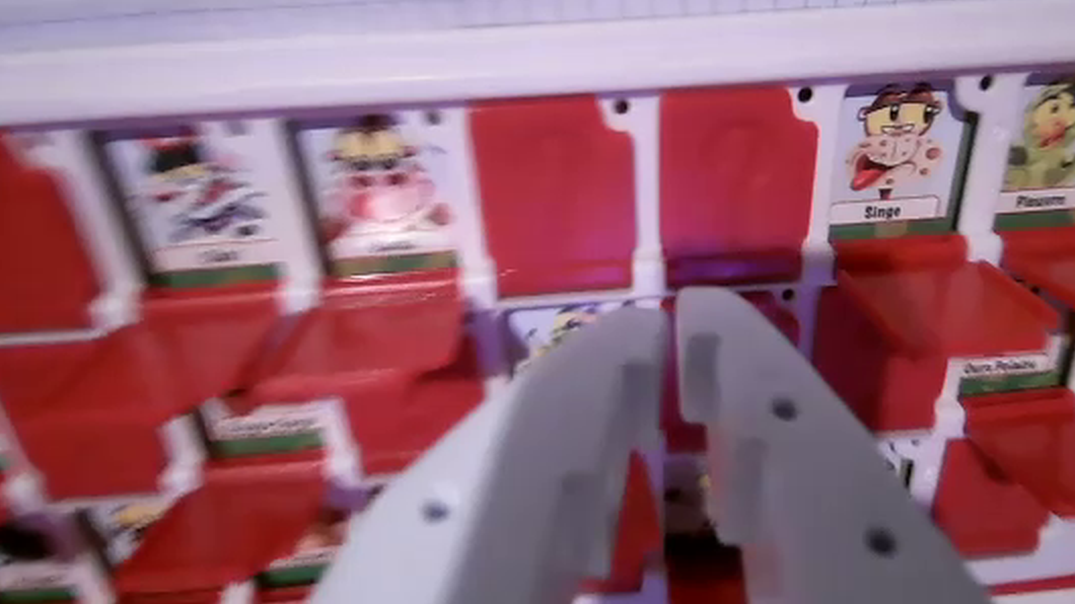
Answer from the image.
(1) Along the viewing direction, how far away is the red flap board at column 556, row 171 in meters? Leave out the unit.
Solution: 0.119
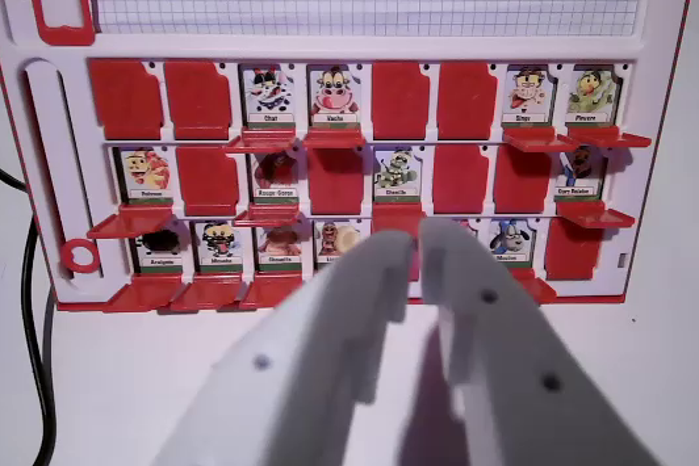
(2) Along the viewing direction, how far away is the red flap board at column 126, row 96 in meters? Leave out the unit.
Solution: 0.209
